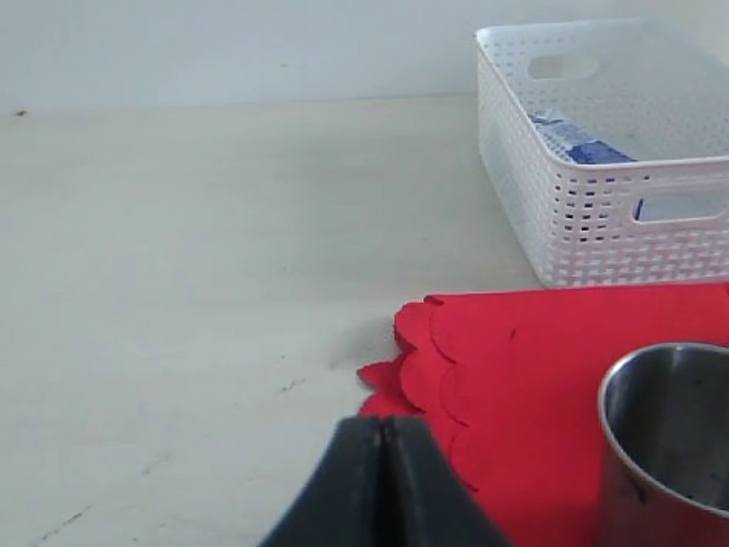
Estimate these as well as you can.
Which gripper side, right or left, should face away from the cup at (725,450) for a sideways push, as the camera sees it?
A: left
B: right
A
Tapping the cup at (725,450) on its left edge sends it which way, away from the centre or toward the centre of the image?
A: away from the centre
B: toward the centre
A
